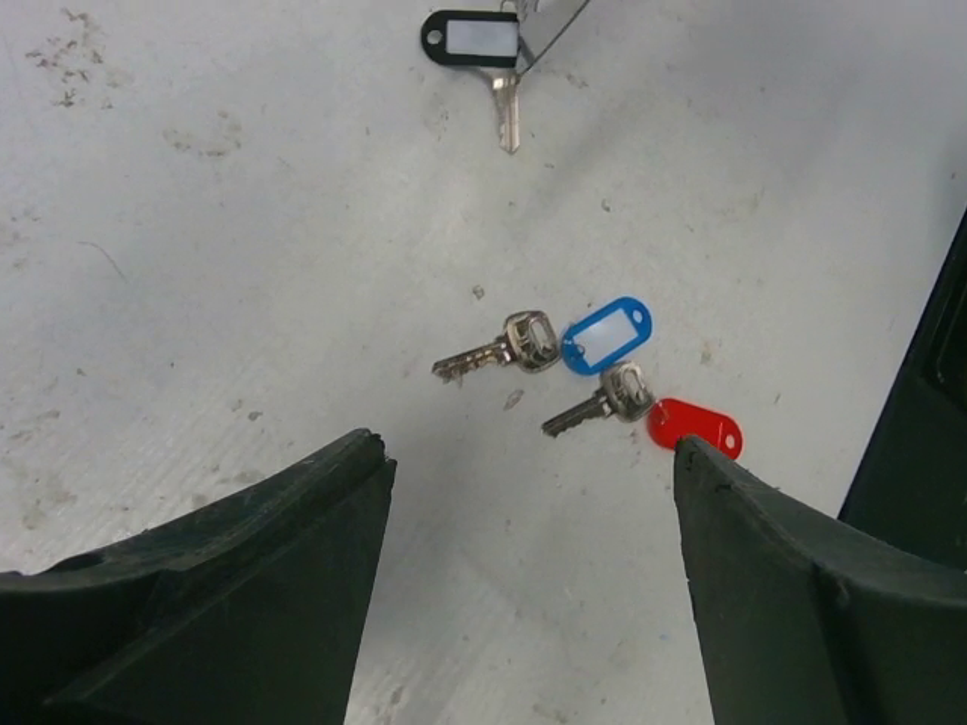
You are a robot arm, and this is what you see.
Distance from the black-tagged key at [475, 37] to the small silver blue-tagged key at [608, 333]?
A. 13.3 centimeters
B. 37.5 centimeters
C. 22.4 centimeters
A

Set the gripper width for the small silver blue-tagged key at [608, 333]: how wide is it?
A. 1.2 centimeters
B. 0.7 centimeters
C. 0.4 centimeters
D. 2.2 centimeters
D

